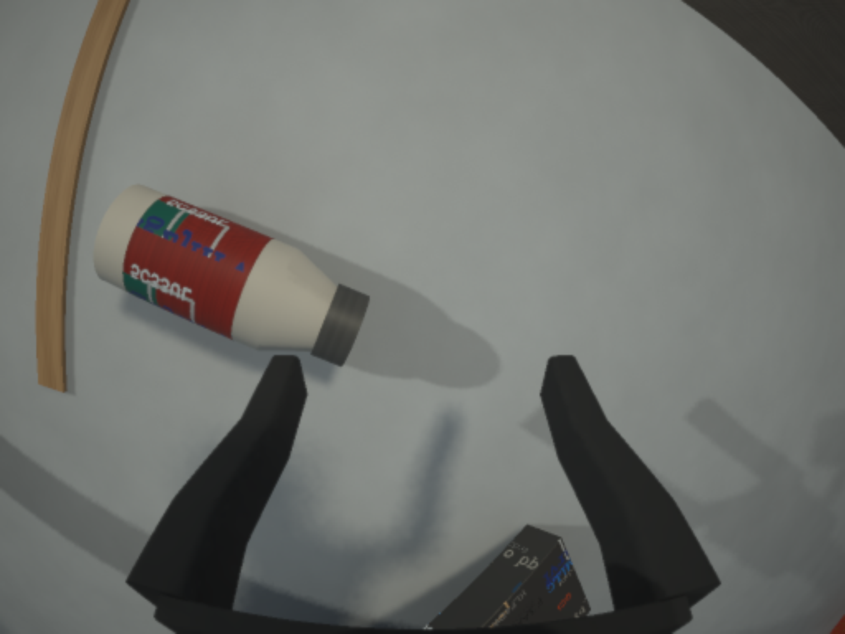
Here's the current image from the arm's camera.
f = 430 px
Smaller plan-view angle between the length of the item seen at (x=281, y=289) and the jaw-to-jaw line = 24°
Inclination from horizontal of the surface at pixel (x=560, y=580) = 29°
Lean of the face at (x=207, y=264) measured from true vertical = 73°
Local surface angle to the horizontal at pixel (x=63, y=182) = 0°
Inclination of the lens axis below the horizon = 76°
